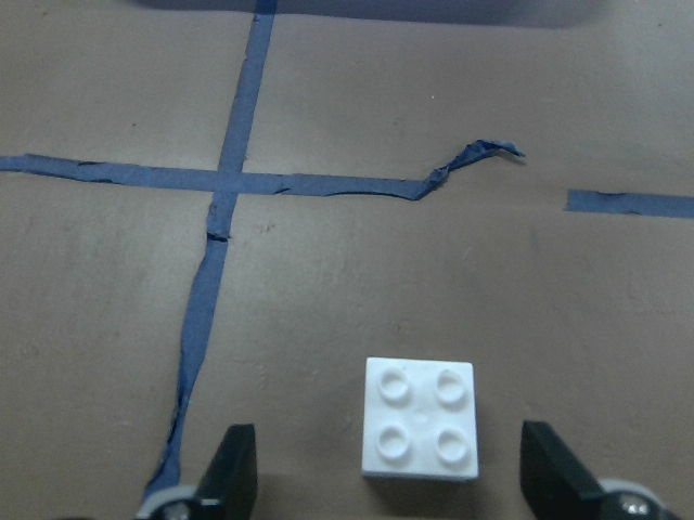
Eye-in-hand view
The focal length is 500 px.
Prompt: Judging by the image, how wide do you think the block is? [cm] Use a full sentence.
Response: The real width of the block is roughly 3.1 cm.

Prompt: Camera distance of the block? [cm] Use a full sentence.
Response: From the lens, the block is about 14.1 cm away.

